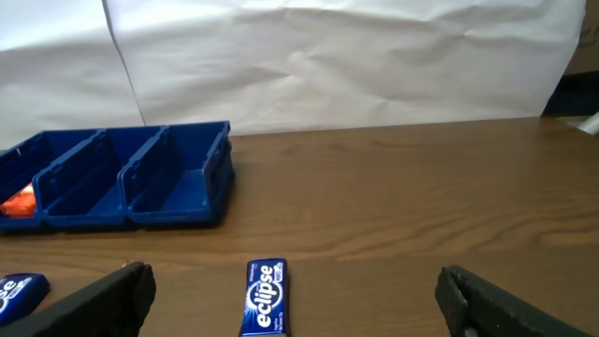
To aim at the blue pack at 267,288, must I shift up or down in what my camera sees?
down
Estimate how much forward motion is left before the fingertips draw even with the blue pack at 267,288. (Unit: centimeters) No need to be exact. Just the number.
11
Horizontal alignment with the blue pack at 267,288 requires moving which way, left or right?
left
